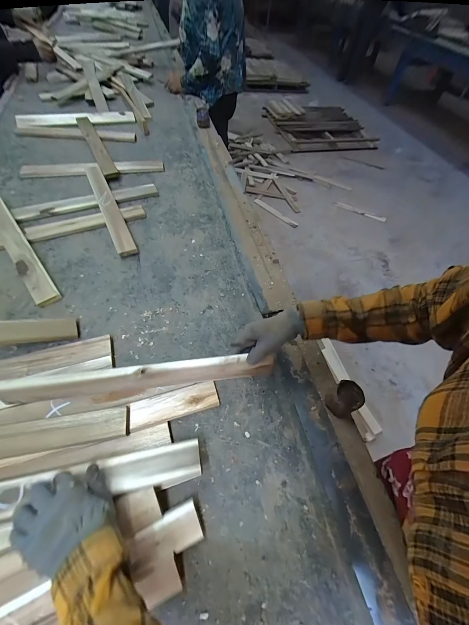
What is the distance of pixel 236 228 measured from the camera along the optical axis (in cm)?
78.5

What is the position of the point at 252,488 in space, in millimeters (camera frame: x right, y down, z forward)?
(31, 299, 428)

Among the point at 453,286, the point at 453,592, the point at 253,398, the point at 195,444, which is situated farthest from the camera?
the point at 253,398

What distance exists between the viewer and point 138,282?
0.640 meters

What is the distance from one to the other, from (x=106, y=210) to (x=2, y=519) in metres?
0.702

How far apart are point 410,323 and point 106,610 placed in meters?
0.489

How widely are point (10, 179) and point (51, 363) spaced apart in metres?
0.740

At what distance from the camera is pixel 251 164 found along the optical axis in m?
2.313

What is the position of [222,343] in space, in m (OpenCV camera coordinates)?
(-0.027, 0.069, 0.561)

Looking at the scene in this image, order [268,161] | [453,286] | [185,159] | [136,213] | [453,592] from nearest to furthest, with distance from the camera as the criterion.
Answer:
[453,592] < [453,286] < [136,213] < [185,159] < [268,161]

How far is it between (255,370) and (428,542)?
309 mm

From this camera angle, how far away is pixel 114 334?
0.555 m

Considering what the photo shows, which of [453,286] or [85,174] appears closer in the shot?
[453,286]

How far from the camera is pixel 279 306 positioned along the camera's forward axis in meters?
0.638

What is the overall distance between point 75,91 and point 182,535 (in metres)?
1.680

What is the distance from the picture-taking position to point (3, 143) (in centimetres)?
92.5

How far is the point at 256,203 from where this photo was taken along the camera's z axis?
7.046ft

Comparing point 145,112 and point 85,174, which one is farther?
point 145,112

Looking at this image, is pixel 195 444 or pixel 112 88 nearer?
pixel 195 444

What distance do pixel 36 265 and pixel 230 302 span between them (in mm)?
492

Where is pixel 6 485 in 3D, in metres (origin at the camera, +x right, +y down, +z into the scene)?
(-0.332, 0.252, 0.367)

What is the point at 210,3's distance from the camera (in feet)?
2.913

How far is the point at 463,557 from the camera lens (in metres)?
0.151
